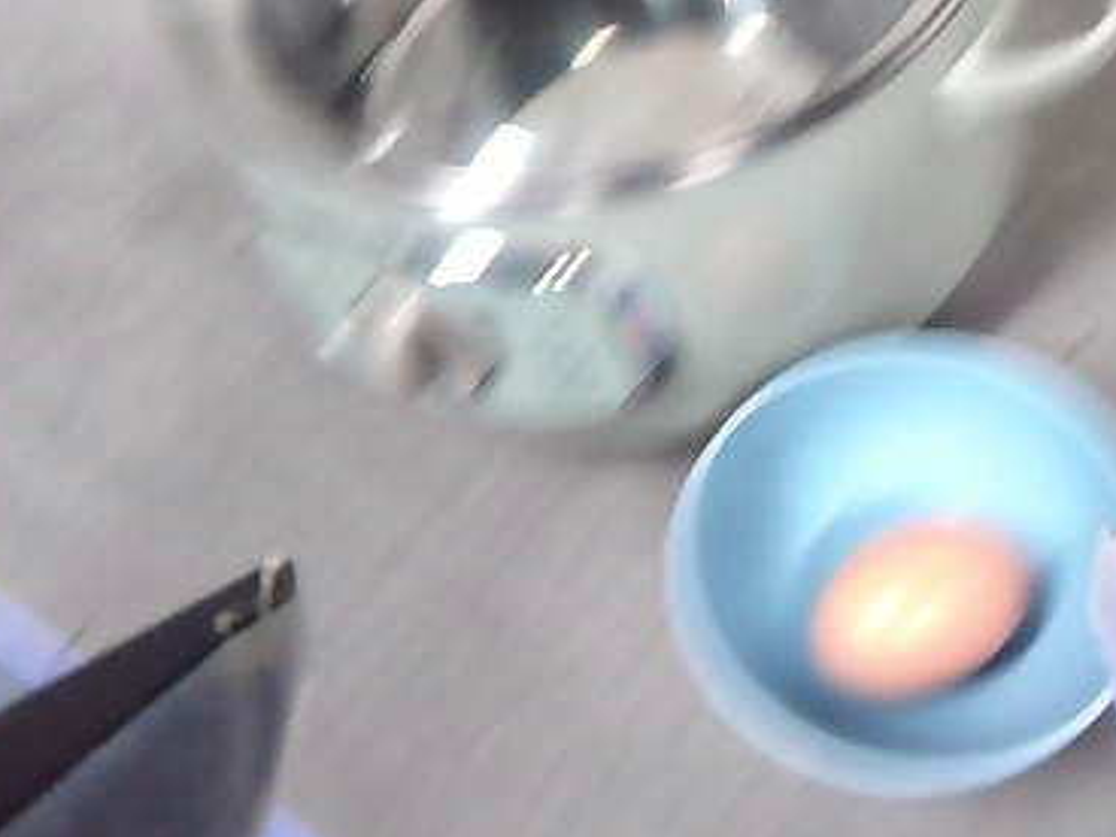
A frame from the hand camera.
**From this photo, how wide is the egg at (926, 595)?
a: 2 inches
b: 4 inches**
a

